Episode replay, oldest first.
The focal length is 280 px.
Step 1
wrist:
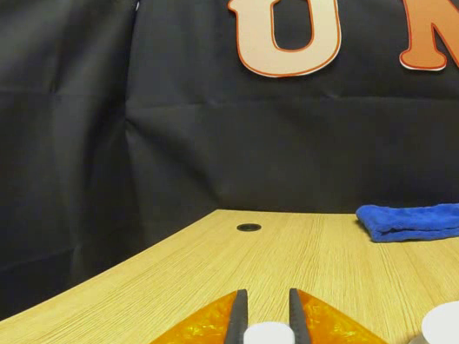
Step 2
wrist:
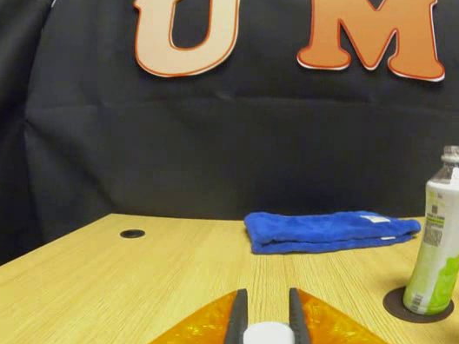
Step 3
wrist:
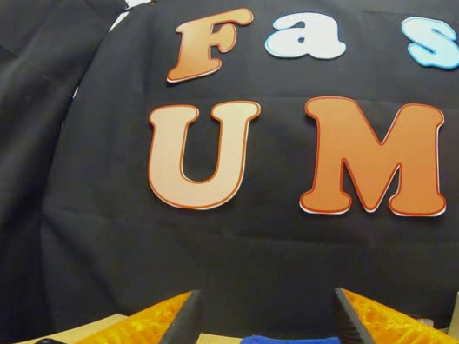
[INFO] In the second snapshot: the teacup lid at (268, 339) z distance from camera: 3.8 inches
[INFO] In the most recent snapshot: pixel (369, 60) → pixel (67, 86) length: 35.7 inches
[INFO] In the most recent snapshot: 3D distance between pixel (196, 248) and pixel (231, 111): 16.2 inches
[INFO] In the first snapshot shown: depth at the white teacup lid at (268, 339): 3.7 inches
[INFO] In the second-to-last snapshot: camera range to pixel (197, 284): 14.8 inches
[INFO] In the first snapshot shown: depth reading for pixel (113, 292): 12.9 inches
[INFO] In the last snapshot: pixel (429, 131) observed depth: 21.7 inches
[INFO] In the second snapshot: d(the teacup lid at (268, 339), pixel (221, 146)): 22.4 inches
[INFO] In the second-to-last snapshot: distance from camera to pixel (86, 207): 28.1 inches
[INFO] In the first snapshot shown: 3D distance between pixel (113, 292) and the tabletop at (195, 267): 5.8 inches
